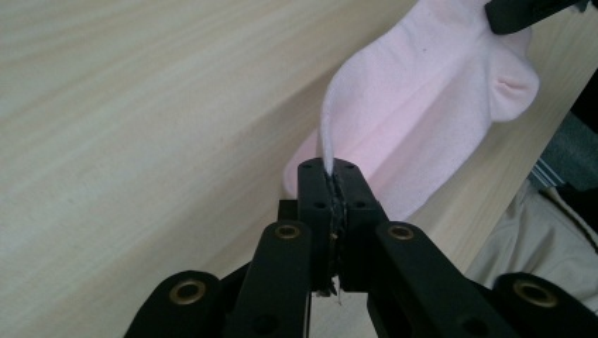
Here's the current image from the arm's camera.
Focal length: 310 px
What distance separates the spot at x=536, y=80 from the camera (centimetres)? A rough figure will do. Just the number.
18

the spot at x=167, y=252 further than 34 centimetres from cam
nope

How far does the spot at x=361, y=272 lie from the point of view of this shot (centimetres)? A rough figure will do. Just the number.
8

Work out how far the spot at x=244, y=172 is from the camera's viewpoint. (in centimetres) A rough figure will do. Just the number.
17

